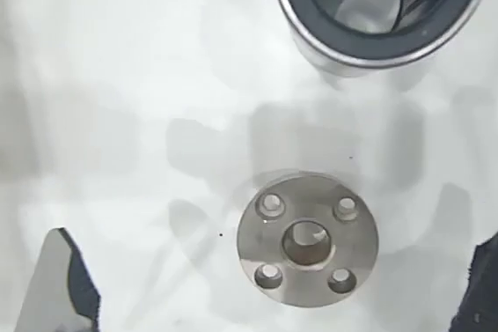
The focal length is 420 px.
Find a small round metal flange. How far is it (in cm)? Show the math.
Pixel: (310, 250)
Endpoints: (237, 240), (377, 240)
Span in the image = 377 − 237 = 140 px
Physical span ≈ 6.0 cm
Depth = focal length × physical span ÷ span in the image = 420 × 6.0 ÷ 140 = 18.0 cm
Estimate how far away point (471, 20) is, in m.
0.157
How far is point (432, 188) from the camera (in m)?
0.177
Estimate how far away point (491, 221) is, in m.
0.178
